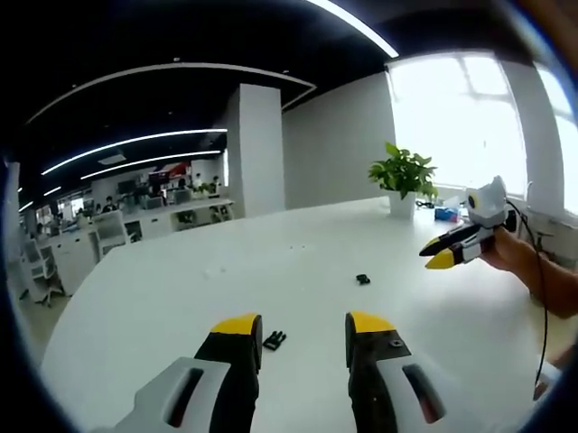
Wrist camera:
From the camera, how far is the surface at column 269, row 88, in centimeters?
218.3 cm

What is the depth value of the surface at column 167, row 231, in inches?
66.3 in

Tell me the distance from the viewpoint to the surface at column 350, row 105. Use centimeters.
214.8 cm

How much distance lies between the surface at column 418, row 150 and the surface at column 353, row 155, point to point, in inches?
34.5 in

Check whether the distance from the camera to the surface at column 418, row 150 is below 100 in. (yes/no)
yes

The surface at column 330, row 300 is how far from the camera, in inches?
11.4 in

